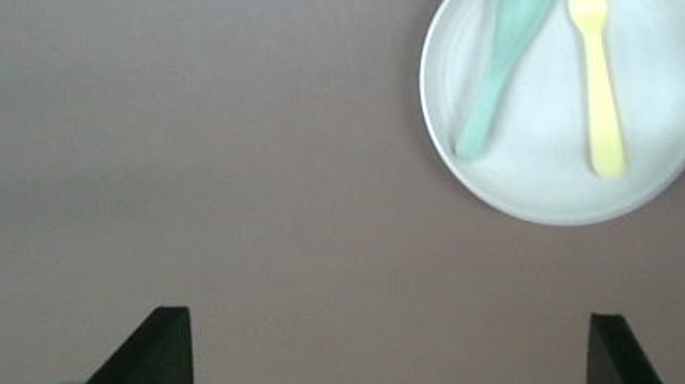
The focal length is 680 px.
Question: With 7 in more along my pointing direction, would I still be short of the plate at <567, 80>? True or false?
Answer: True.

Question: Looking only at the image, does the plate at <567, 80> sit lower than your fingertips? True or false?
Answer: False.

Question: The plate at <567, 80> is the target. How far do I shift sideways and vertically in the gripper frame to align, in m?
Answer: 0.106 m to the right; 0.045 m up.

